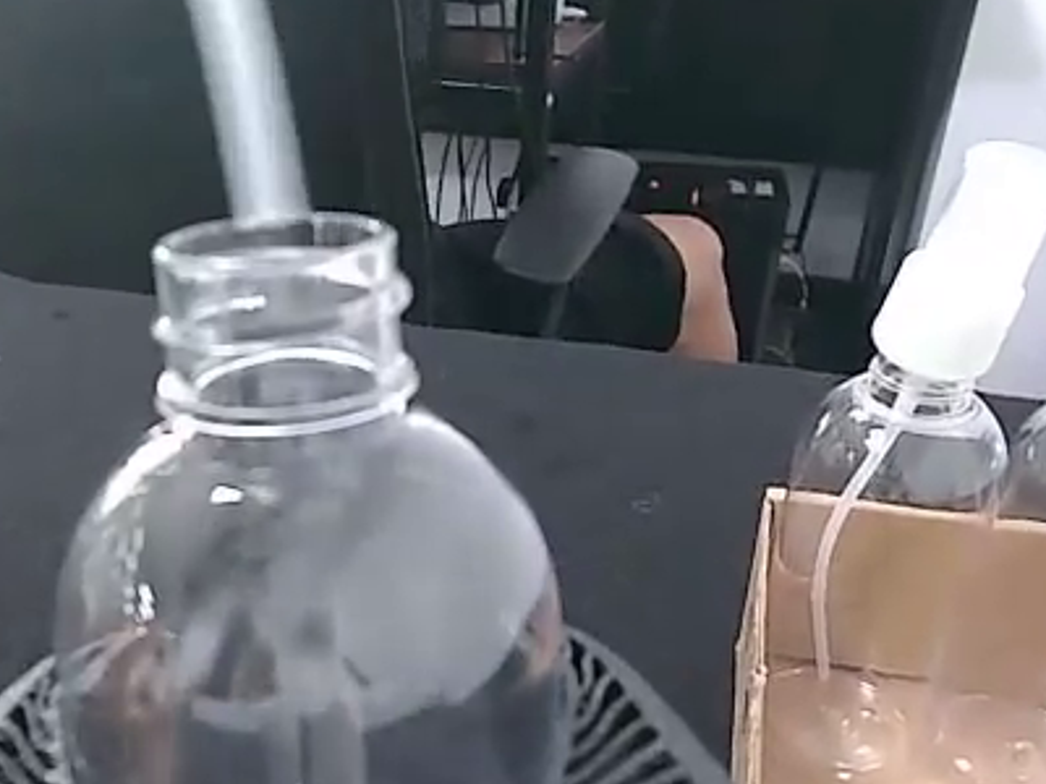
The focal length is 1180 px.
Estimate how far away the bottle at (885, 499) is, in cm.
26.3
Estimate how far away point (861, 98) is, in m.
1.644
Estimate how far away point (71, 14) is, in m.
0.688
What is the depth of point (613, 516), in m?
0.349
